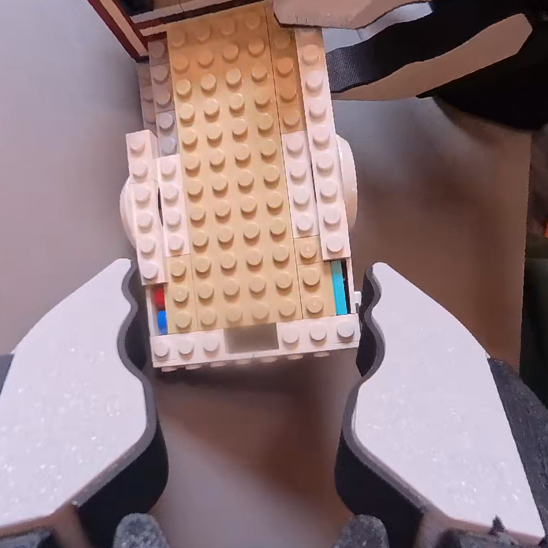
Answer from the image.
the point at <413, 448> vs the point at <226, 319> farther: The point at <226, 319>
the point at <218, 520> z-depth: 15.2 centimeters
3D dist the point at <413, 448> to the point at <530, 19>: 15.8 centimeters
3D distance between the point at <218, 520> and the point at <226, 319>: 7.9 centimeters
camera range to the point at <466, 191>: 28.8 centimeters
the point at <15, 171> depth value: 13.2 centimeters
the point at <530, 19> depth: 15.9 centimeters
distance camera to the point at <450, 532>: 6.0 centimeters
